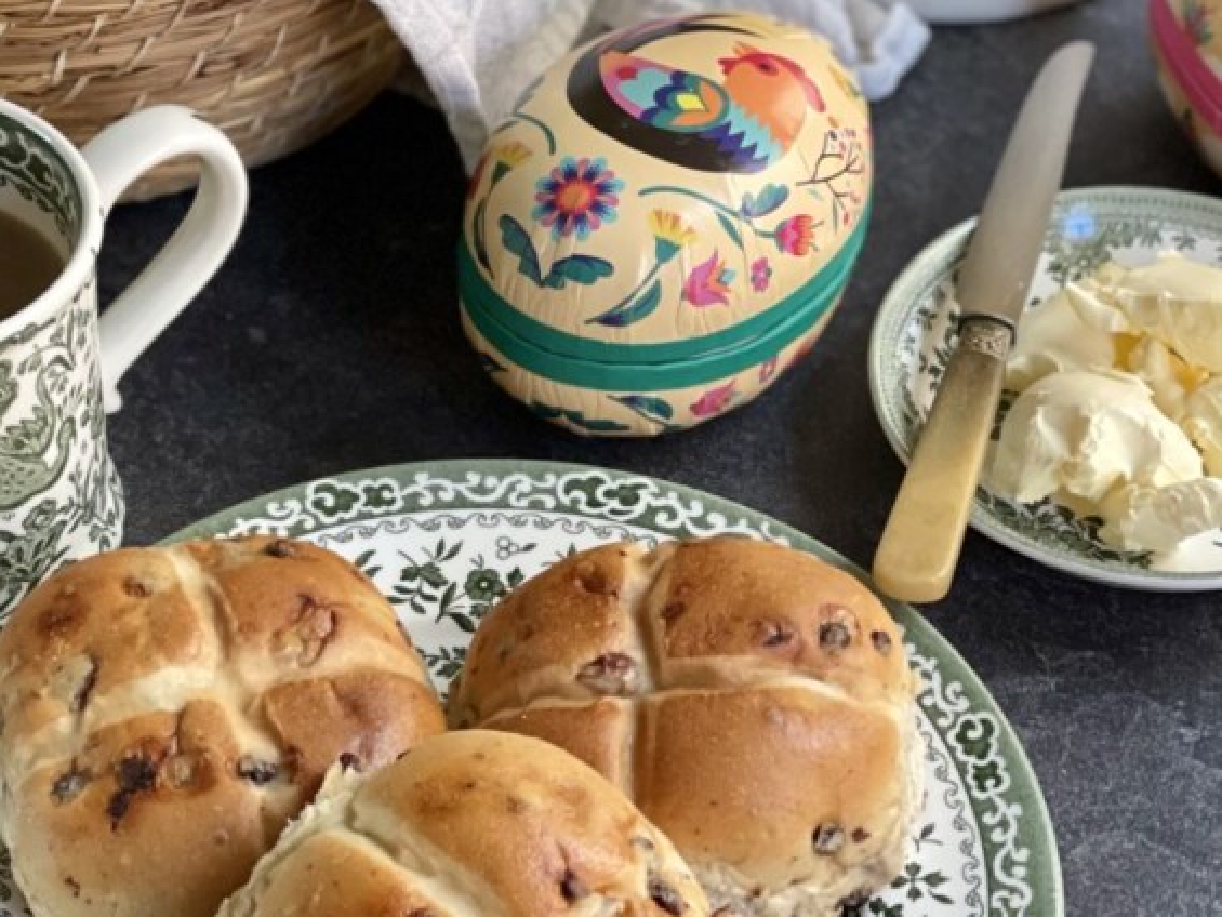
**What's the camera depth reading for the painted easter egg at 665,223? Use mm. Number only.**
730

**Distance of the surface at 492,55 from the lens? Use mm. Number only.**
817

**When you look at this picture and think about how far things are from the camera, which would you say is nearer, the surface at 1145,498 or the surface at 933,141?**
surface at 1145,498

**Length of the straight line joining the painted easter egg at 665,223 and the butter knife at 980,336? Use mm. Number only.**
67

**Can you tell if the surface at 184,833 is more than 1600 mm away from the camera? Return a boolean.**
false

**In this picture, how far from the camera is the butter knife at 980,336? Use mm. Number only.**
748

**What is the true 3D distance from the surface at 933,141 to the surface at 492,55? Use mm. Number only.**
101

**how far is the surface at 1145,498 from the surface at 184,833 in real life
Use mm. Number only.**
197

